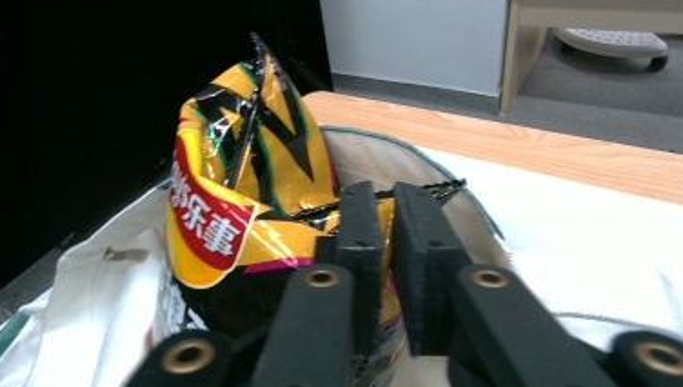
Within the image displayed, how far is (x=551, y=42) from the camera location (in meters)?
1.751

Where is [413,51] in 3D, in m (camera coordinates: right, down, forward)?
(0.270, -0.530, 1.463)

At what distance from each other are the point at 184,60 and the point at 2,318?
921 mm

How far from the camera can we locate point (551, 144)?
1.282 ft

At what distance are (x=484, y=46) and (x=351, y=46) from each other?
0.525 metres

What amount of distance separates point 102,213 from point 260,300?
141.8 centimetres

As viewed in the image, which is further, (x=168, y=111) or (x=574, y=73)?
(x=574, y=73)

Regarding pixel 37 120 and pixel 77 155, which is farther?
pixel 77 155

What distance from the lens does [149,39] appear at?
1189mm

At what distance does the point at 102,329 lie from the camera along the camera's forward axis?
0.809 ft

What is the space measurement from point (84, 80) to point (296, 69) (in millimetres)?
664

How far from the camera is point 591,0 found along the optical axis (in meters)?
1.097

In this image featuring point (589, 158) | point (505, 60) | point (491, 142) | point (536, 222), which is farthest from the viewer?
point (505, 60)

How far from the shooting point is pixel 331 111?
505 mm

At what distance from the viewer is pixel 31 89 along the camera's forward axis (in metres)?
1.005

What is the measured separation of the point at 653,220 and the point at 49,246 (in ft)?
4.710

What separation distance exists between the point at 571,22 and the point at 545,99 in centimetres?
33.9

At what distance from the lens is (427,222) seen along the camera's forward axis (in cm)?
8.7

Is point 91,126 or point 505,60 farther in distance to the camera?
point 505,60

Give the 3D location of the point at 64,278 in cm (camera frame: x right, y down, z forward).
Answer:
(-16.6, 5.1, 23.8)

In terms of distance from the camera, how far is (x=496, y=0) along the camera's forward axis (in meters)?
1.203

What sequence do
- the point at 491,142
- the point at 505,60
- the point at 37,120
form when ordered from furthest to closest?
the point at 505,60, the point at 37,120, the point at 491,142

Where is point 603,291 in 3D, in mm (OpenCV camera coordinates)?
(82, 31, 120)
